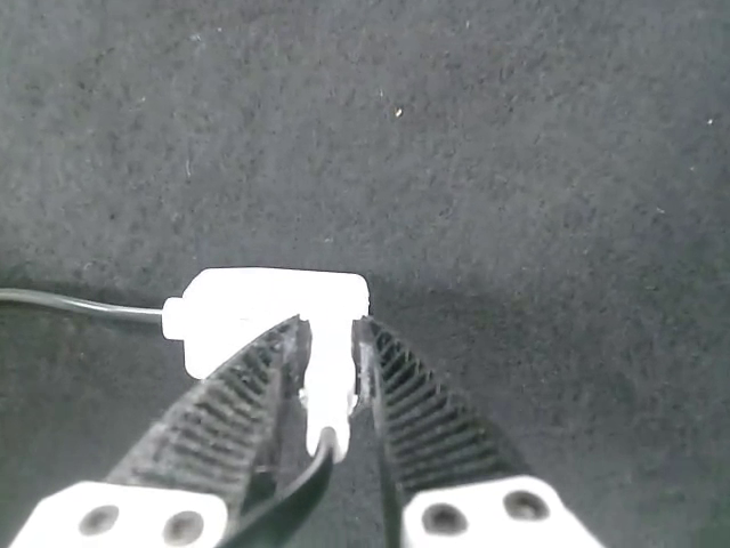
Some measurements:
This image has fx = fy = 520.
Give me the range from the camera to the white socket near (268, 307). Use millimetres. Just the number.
135

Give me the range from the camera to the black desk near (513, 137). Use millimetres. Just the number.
139

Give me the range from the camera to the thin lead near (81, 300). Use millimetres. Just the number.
154

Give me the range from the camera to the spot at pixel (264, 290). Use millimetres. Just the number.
136

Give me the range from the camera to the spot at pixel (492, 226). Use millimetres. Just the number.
144

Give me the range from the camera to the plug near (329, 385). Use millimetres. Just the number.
117

